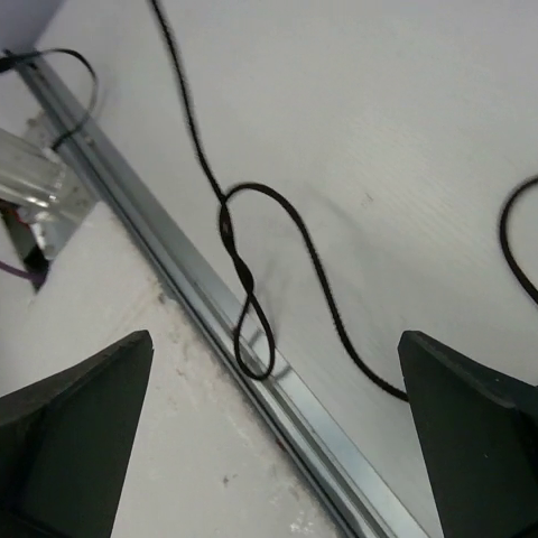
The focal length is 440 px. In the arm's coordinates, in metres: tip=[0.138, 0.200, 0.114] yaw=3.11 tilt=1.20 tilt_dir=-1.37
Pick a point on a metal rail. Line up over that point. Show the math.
Metal rail: at (365, 509)
Where the gripper would land: (389, 368)
Gap right in the image ≈ -0.020 m
Gap up in the image ≈ -0.076 m
Image right, in the arm's axes = (cos(yaw), sin(yaw)) = (cos(3.11), sin(3.11)) = (-1.000, 0.032)
Image up, in the arm's axes = (-sin(yaw), cos(yaw)) = (-0.032, -1.000)
Move = gap right * image right + gap up * image up = -0.020 * (-1.000, 0.032) + (-0.076) * (-0.032, -1.000) = (0.022, 0.075) m
Target = tip + move = (0.138, 0.200) + (0.022, 0.075) = (0.160, 0.275) m
Distance to move = sqrt(0.022^2 + 0.075^2) = 0.078 m
Already lined up (within 0.02 m)? 0.078 >= 0.02, so no
